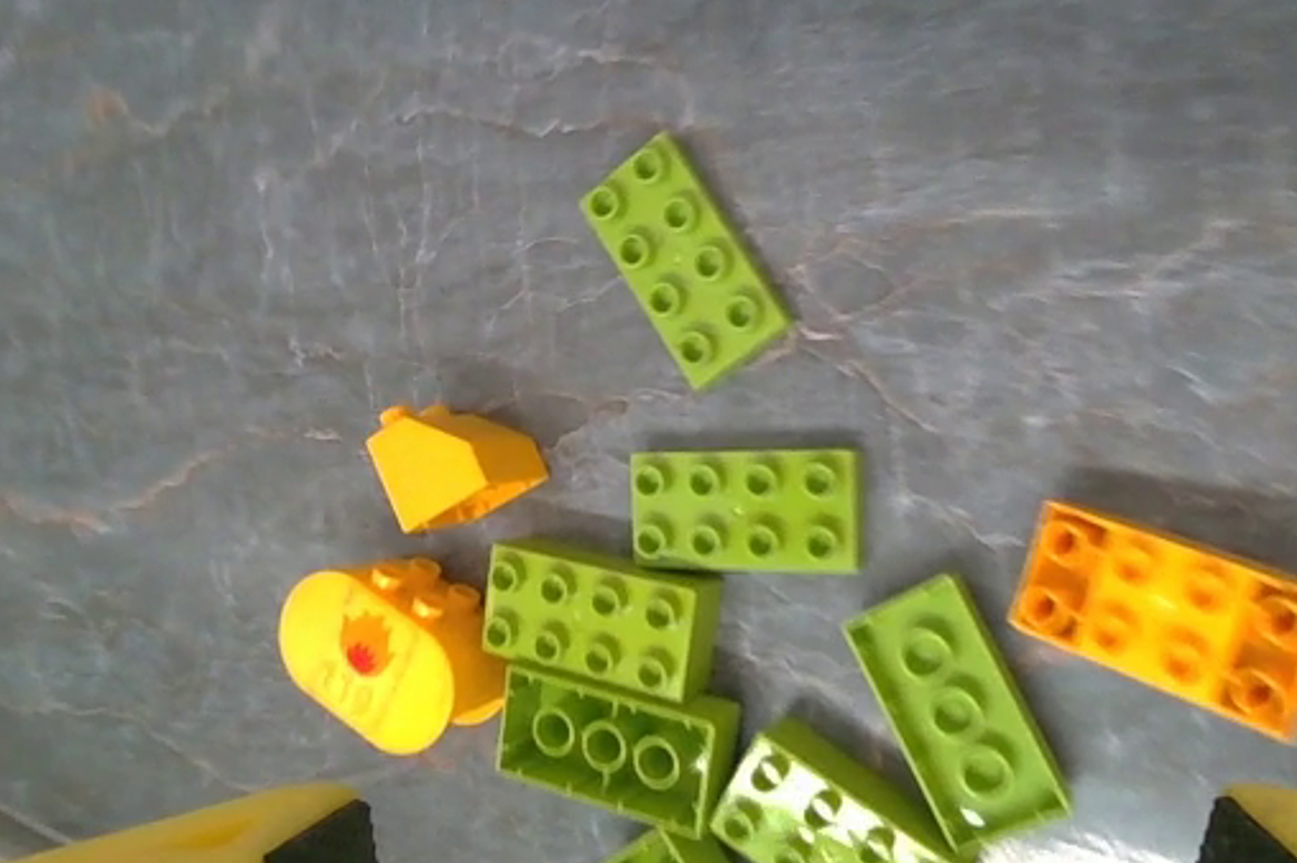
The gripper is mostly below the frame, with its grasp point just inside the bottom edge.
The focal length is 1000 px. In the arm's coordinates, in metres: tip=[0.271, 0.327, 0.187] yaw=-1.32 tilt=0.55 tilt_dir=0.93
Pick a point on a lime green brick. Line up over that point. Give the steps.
Lime green brick: at (813, 818)
Where the gripper would land: (1019, 583)
Gap right in the image ≈ -0.050 m
Gap up in the image ≈ -0.062 m
Image right, in the arm's axes = (cos(yaw), sin(yaw)) = (cos(-1.32), sin(-1.32)) = (0.248, -0.969)
Image up, in the arm's axes = (-sin(yaw), cos(yaw)) = (0.969, 0.248)
Move = gap right × image right + gap up × image up = -0.050 × (0.248, -0.969) + (-0.062) × (0.969, 0.248) = (-0.072, 0.033) m
Target = tip + move = (0.271, 0.327) + (-0.072, 0.033) = (0.199, 0.360) m
Distance to move = √((-0.072)² + 0.033²) = 0.079 m
Lined up to begin with (within 0.02 m)? 0.079 ≥ 0.02, so no
